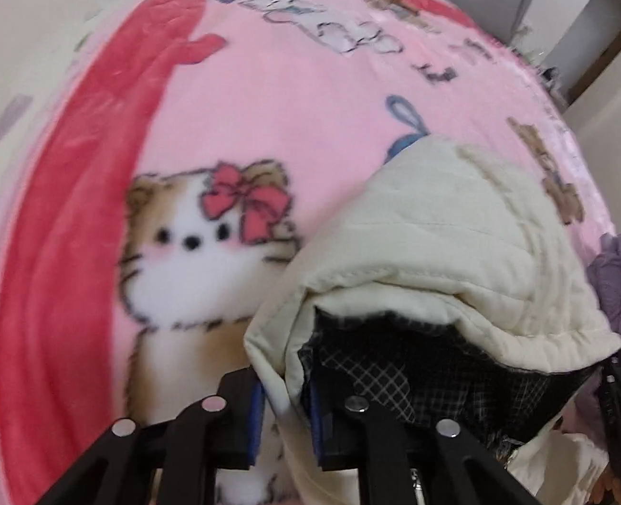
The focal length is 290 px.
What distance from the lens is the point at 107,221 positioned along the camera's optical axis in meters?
0.168

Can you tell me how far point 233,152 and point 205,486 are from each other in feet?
0.723

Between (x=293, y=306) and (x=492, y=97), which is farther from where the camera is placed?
(x=492, y=97)

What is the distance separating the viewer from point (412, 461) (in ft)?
0.192

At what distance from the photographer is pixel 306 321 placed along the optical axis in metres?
0.088

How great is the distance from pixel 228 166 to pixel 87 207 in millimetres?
112

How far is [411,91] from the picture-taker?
330 millimetres

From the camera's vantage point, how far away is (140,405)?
0.135 metres

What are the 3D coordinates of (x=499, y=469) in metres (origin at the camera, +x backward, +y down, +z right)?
(-0.044, 0.050, 0.047)

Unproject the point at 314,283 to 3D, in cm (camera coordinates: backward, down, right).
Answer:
(-8.9, 0.9, 0.1)

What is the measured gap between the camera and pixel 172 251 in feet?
0.577

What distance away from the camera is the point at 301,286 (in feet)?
0.292

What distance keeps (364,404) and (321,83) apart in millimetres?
311

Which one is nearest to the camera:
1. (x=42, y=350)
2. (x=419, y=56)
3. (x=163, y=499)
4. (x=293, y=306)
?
(x=163, y=499)

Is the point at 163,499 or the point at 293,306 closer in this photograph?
the point at 163,499

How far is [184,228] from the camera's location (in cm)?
18.4

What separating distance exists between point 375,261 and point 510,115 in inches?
21.85

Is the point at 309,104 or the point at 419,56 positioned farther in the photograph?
the point at 419,56

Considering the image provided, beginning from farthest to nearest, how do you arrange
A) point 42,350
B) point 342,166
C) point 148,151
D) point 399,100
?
point 399,100, point 342,166, point 148,151, point 42,350

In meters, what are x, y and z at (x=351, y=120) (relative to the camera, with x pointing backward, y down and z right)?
(-0.268, -0.131, 0.042)

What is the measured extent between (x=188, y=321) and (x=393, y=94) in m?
0.329

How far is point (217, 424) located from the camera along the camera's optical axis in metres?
0.065

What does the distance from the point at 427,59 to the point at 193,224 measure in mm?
488
